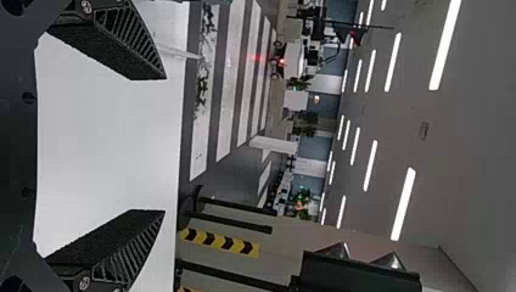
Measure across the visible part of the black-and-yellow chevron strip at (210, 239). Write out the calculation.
True size ≈ 78.1 cm
Endpoints: (180, 233), (259, 251)
Apparent size = √((259 - 180)² + (251 - 233)²) = 81 px
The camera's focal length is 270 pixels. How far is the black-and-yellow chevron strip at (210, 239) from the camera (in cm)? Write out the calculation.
Depth = focal length × true size / apparent size = 270 × 78.1 / 81 = 260.3 cm
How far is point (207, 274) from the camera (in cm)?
168.6
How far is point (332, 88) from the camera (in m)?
12.628
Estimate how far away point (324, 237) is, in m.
2.828
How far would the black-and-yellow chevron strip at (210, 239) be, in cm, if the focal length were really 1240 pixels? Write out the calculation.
Depth = focal length × true size / apparent size = 1240 × 78.1 / 81 = 1195.6 cm
